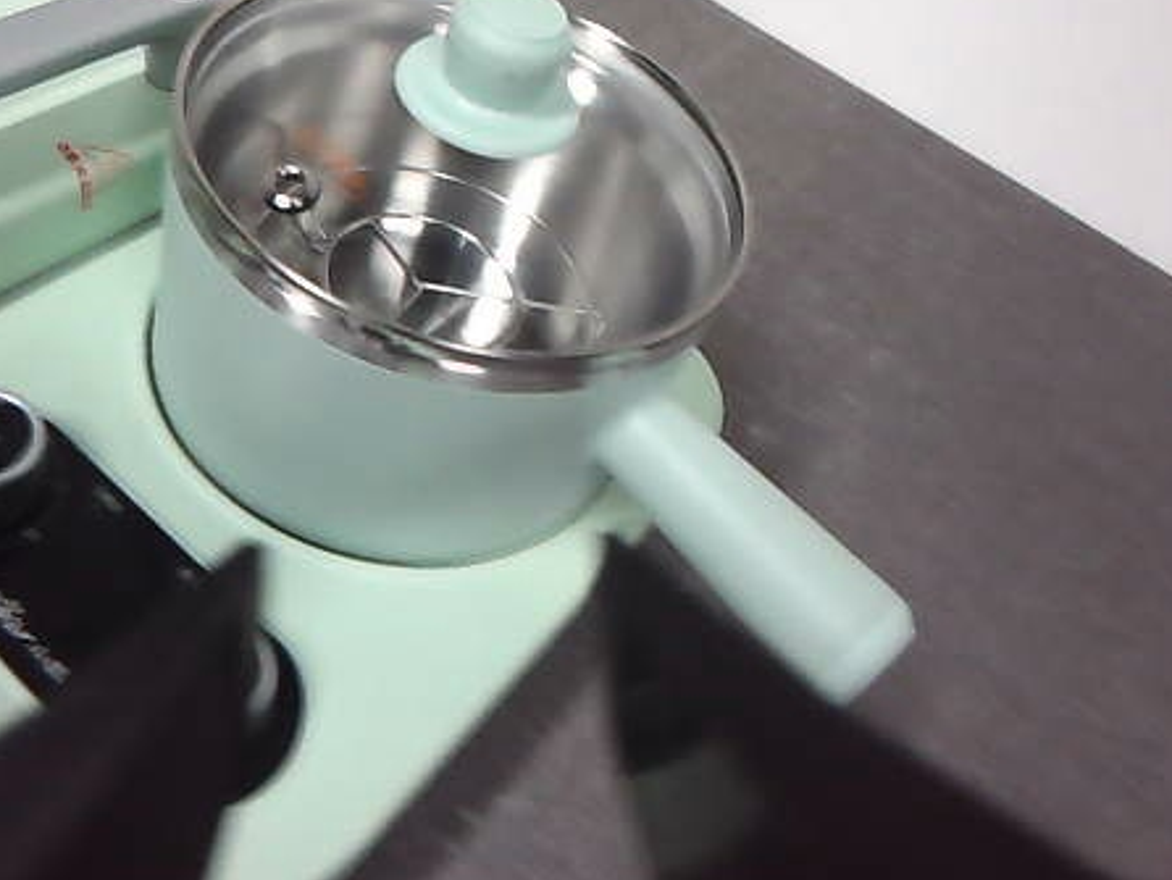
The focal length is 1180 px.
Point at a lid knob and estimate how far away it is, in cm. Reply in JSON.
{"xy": [487, 88], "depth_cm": 28.9}
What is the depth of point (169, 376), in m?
0.333
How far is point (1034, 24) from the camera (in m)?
0.614
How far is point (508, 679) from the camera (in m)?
0.314
